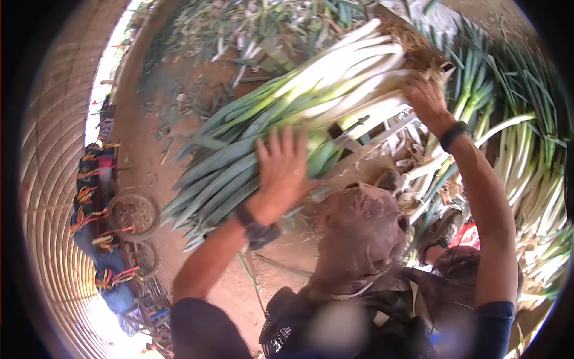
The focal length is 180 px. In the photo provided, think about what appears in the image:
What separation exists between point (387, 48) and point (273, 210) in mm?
510

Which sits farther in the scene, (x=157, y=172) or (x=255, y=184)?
(x=157, y=172)

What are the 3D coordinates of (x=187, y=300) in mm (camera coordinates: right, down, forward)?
(-326, 342, 373)

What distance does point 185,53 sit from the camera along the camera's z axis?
1180 mm

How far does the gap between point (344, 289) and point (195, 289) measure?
11.40 inches

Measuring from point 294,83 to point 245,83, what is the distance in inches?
25.51

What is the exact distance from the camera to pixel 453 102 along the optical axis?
0.460 meters

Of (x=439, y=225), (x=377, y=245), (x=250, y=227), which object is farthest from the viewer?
(x=439, y=225)

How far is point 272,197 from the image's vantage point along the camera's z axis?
0.990ft

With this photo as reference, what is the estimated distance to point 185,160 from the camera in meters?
1.184

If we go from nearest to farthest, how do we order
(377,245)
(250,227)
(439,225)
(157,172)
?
(377,245)
(250,227)
(439,225)
(157,172)

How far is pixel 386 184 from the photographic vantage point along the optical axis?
0.615 m

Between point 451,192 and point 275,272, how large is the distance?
910 mm

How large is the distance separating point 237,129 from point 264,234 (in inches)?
10.66

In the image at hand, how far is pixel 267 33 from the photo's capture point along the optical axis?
764 millimetres

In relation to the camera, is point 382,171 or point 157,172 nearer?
point 382,171

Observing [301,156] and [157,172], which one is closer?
[301,156]

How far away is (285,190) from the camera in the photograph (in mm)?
318

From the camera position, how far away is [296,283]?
2.751ft

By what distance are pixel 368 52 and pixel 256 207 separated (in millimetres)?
488

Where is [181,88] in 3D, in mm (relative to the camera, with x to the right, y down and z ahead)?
(-1012, -798, 1171)

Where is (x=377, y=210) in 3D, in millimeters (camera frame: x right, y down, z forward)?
(104, 38, 231)

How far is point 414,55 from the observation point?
324 millimetres
